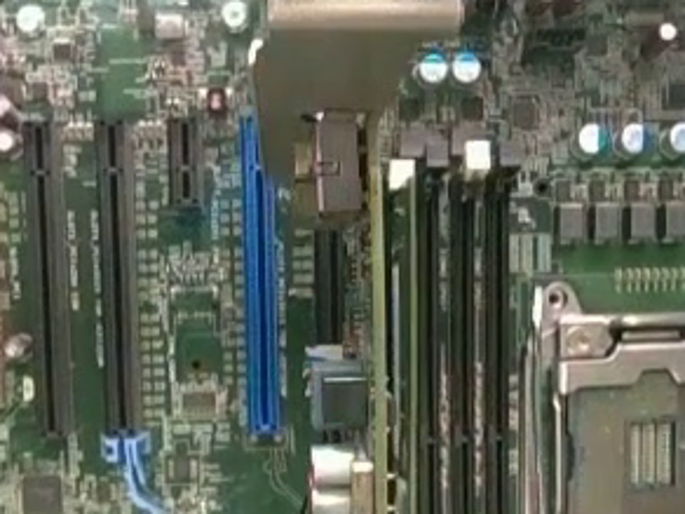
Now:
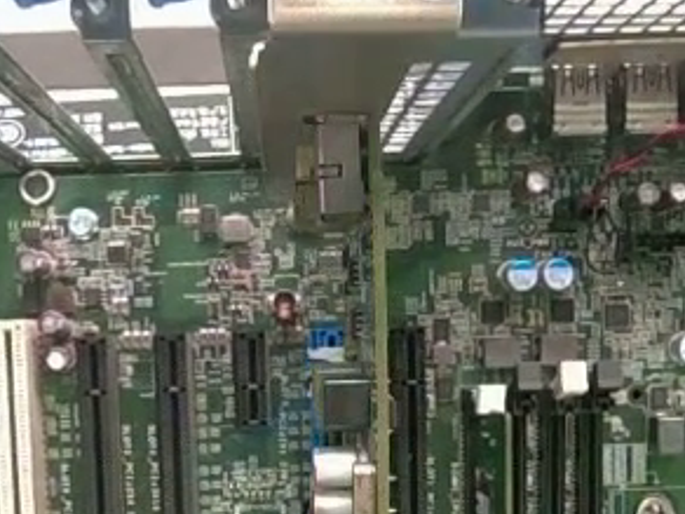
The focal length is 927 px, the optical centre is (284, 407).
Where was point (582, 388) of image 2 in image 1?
[486, 165]
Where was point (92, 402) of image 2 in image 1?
[37, 182]
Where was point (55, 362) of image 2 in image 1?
[2, 143]
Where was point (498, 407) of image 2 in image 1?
[407, 180]
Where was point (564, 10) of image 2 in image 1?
out of view
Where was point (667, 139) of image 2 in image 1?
out of view
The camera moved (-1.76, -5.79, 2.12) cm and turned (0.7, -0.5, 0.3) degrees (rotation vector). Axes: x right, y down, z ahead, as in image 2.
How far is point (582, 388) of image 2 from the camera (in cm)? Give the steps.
In image 1: (486, 165)
Lens distortion: small
Corrected for the turn = (486, 165) rotated by (-0.7, 0.5, -0.3) degrees = (493, 176)
Parallax in y = 176 - 388 = -212 px
Pixels from centre = 176 - 407 = -231 px
Depth = (focal length * move down - pixels from centre * move ahead) / parallax = (927 * (-5.79) - (-231) * 2.12) / (-212) = (-5367.33 - (-489.72)) / (-212) = -4877.61 / (-212) = 23.0 cm
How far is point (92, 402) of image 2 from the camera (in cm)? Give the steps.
In image 1: (37, 182)
Lens distortion: small
Corrected for the turn = (37, 182) rotated by (-0.7, 0.5, -0.3) degrees = (45, 196)
Parallax in y = 196 - 402 = -206 px
Pixels from centre = 196 - 407 = -211 px
Depth = (focal length * move down - pixels from centre * move ahead) / parallax = (927 * (-5.79) - (-211) * 2.12) / (-206) = (-5367.33 - (-447.32)) / (-206) = -4920.01 / (-206) = 23.9 cm
